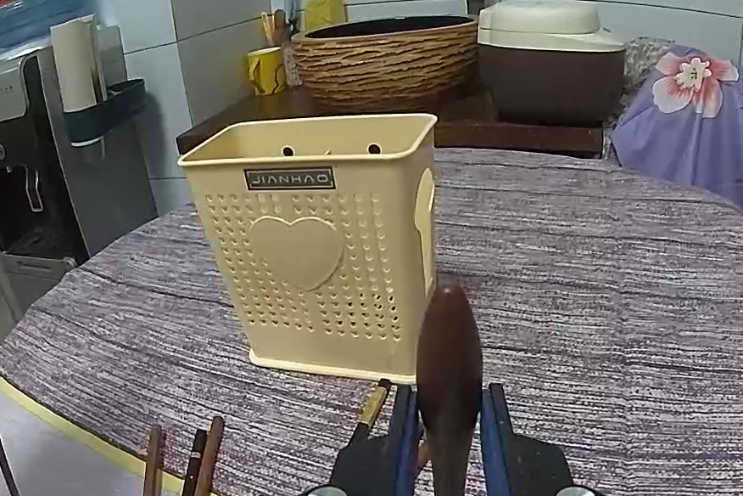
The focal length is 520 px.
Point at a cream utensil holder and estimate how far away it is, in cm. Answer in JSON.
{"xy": [317, 212], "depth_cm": 26.7}
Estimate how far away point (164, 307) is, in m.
0.409
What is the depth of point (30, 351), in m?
0.354
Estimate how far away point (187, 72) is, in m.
0.909
